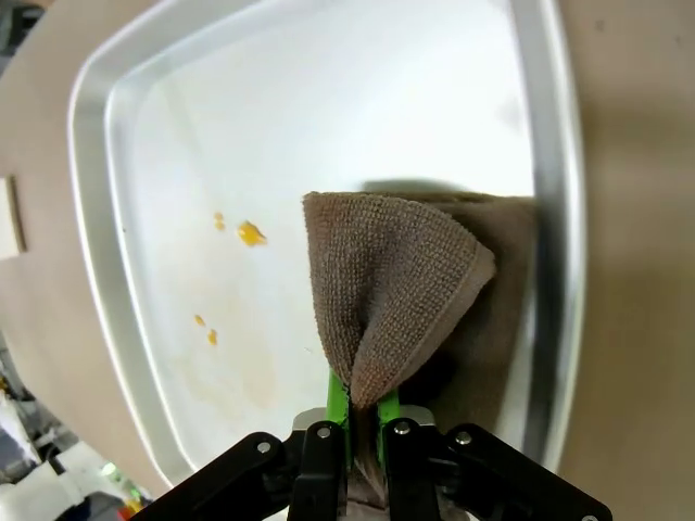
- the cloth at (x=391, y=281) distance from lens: 11.4 cm.
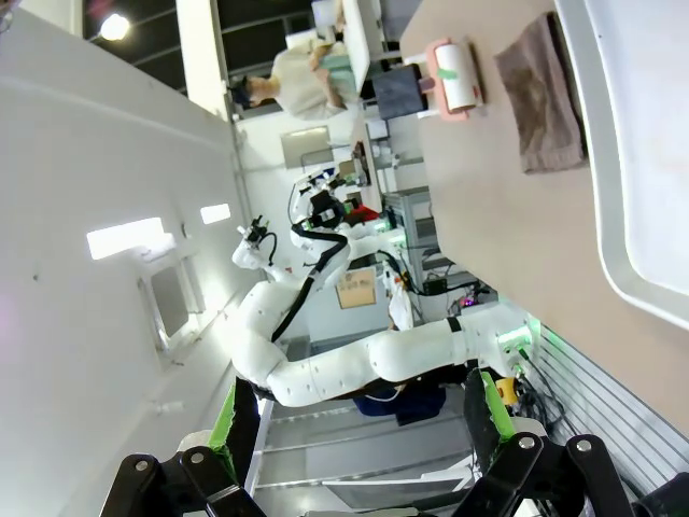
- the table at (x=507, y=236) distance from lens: 60.4 cm.
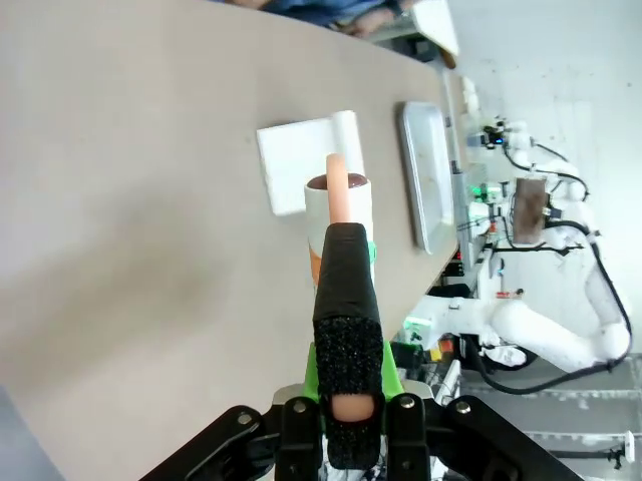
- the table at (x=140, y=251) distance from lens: 28.7 cm.
